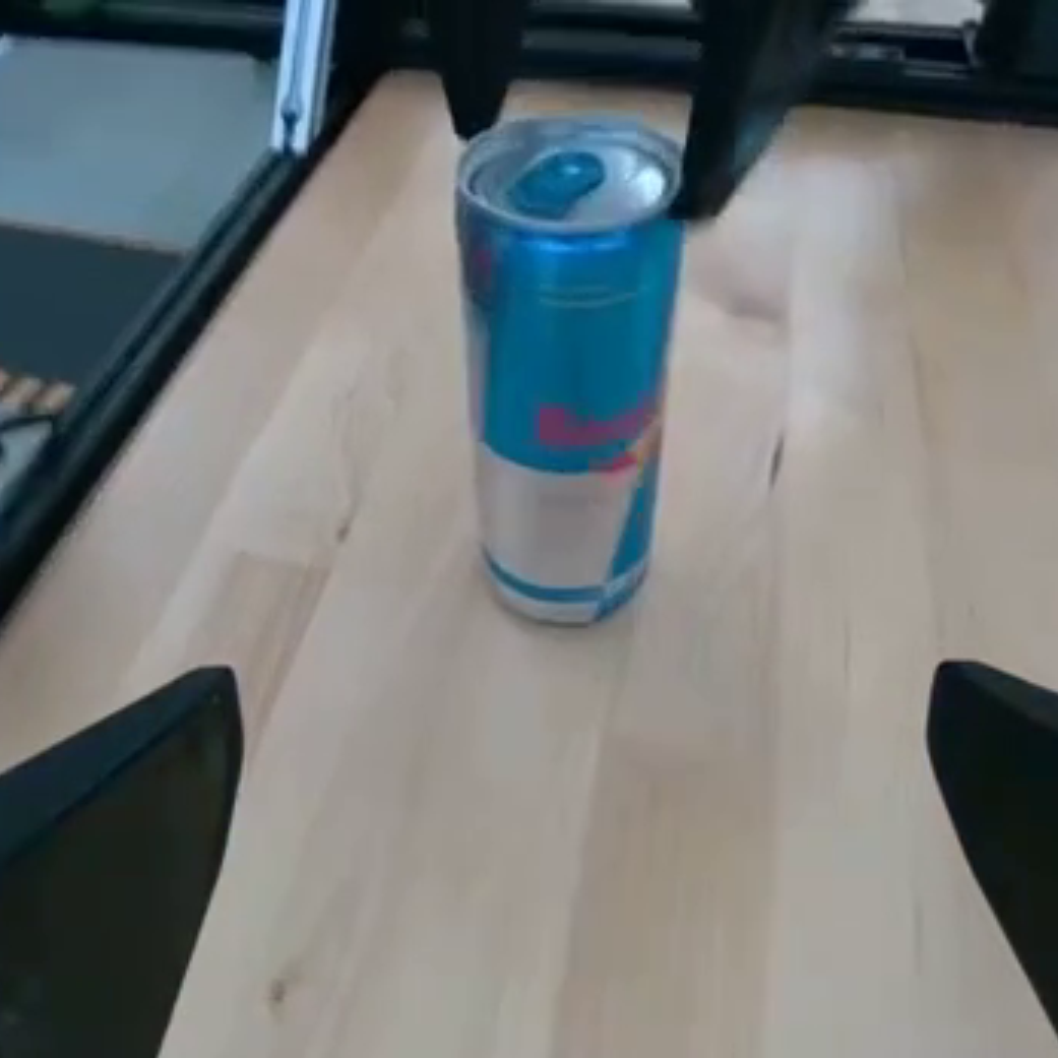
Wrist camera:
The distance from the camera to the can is 9 in.
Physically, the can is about 5 in in length.
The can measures 2 in across.
